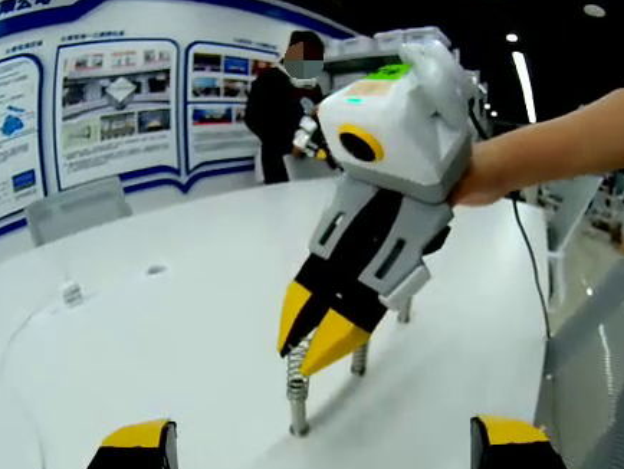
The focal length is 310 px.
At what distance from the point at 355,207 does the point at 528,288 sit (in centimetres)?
45.8

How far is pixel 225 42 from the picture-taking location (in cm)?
218.2

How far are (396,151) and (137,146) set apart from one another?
7.524 feet

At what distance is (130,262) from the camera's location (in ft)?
1.83

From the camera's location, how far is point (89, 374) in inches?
9.82

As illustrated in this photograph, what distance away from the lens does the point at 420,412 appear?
0.23m

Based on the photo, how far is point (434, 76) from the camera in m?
0.12

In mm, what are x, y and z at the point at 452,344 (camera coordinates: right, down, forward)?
(167, 126, 317)

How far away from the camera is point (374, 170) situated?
17.2cm

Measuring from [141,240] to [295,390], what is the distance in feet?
2.18

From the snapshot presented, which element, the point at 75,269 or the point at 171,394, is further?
the point at 75,269

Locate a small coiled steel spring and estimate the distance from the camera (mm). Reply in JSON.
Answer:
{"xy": [298, 356], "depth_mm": 189}

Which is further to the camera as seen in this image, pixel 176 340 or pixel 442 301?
pixel 442 301

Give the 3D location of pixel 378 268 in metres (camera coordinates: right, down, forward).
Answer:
(0.038, 0.019, 0.169)

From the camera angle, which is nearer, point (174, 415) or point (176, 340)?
point (174, 415)

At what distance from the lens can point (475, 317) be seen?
0.37m

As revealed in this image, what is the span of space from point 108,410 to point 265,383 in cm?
16.6

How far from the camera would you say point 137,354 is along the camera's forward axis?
29.3 centimetres
